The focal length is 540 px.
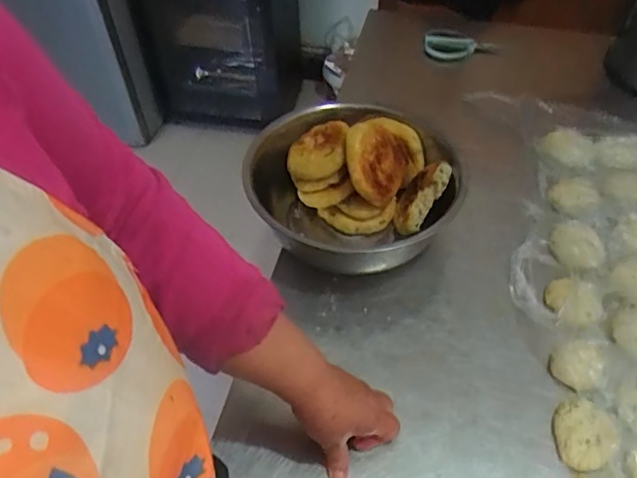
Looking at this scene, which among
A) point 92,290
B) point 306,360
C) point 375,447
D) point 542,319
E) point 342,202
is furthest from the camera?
point 342,202

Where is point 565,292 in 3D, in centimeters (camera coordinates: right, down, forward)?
(30.6, 6.6, 65.7)

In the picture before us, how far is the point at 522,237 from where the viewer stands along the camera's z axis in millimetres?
748

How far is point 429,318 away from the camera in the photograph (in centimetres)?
67.1

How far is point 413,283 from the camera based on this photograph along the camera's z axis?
72.9 centimetres

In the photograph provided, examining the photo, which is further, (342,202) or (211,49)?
(211,49)

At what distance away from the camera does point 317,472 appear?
1.804 ft

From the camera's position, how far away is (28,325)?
0.665 ft

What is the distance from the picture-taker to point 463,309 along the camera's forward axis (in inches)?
26.71

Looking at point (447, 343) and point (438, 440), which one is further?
point (447, 343)

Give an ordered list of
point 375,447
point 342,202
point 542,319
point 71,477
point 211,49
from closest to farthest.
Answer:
point 71,477 < point 375,447 < point 542,319 < point 342,202 < point 211,49

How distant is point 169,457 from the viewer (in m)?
0.261

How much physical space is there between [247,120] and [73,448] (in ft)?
6.788

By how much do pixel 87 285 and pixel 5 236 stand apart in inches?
1.59

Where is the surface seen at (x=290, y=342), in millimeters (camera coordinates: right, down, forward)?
(-24, 88, 460)

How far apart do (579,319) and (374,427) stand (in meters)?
0.293

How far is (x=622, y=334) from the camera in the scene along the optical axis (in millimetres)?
610

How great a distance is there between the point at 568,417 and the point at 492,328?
129 mm

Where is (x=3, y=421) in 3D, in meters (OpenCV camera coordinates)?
(-0.105, 0.061, 0.181)

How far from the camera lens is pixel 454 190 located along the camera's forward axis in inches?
27.81

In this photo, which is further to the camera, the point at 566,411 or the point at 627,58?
the point at 627,58

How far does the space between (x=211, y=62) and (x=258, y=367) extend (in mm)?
1859

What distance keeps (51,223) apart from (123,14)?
82.19 inches
